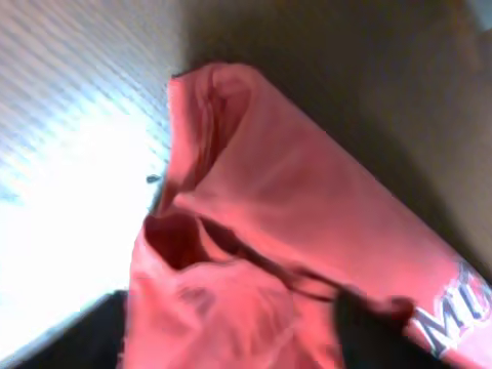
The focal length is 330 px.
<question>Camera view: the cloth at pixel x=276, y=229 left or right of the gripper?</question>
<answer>right</answer>
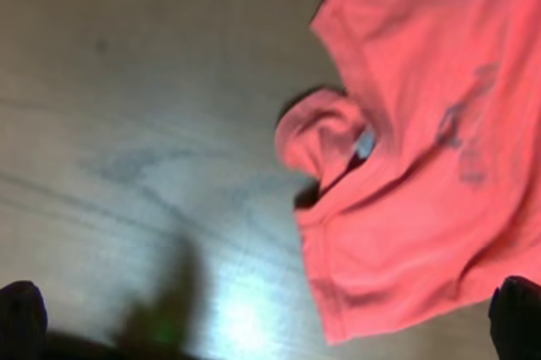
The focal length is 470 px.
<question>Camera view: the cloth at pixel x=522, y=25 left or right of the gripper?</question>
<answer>right</answer>
